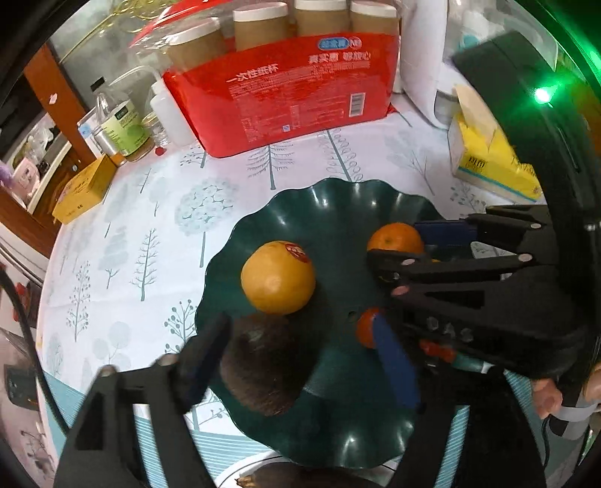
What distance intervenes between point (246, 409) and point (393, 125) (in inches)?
15.03

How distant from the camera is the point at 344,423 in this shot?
0.443ft

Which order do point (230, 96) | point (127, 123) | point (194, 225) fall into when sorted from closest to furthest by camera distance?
point (230, 96)
point (194, 225)
point (127, 123)

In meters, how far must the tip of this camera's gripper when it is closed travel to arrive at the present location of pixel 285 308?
0.026

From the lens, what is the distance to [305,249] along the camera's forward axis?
0.203 meters

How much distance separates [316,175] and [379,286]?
143 millimetres

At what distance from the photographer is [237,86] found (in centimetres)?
18.9

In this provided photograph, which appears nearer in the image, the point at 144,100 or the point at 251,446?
the point at 251,446

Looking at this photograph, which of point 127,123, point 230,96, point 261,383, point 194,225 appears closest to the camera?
point 261,383

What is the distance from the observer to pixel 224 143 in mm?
263

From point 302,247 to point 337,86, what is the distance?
0.659ft

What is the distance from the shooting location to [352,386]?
5.90 inches

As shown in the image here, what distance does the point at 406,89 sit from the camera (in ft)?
0.957

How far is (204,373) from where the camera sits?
0.235 feet

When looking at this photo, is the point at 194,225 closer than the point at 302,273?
No

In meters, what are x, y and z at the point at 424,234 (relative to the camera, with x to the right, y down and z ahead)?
(0.098, -0.015, 0.162)

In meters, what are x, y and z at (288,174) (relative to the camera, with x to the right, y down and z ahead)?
(-0.012, -0.093, 0.258)

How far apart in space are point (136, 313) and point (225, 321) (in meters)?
0.186

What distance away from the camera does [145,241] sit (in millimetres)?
247

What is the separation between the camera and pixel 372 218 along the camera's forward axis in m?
0.204

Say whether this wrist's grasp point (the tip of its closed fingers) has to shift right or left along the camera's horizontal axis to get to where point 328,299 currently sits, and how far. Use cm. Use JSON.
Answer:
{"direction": "right", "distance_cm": 2.3}

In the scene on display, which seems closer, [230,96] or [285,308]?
[285,308]

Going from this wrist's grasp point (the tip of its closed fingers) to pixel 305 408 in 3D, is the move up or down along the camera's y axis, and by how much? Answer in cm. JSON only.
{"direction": "down", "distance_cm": 8.0}

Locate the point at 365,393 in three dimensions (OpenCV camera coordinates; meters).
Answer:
(0.050, 0.105, 0.146)

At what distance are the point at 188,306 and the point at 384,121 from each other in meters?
0.356

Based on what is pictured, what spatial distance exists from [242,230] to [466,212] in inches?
9.37

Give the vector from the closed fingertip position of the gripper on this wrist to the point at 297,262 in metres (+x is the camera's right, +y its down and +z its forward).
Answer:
(-0.001, -0.030, 0.024)
